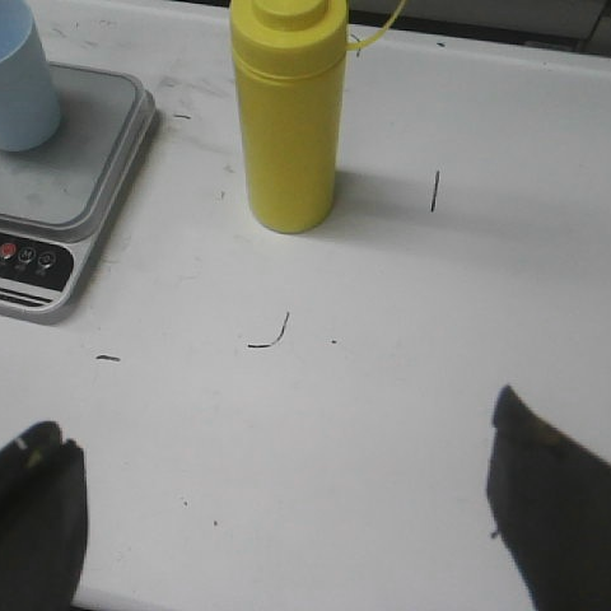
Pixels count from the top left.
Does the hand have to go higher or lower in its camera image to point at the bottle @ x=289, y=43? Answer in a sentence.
To aim directly at the bottle @ x=289, y=43, the end effector must shift, in its own camera frame, up.
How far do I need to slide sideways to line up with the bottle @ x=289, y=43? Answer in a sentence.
Measured sideways from the fingers, the position of the bottle @ x=289, y=43 is 0.8 centimetres right.
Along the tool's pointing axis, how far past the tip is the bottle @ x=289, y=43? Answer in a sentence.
The approach-axis offset between the TCP and the bottle @ x=289, y=43 is 22.4 centimetres.
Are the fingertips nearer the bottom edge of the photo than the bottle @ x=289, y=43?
Yes.
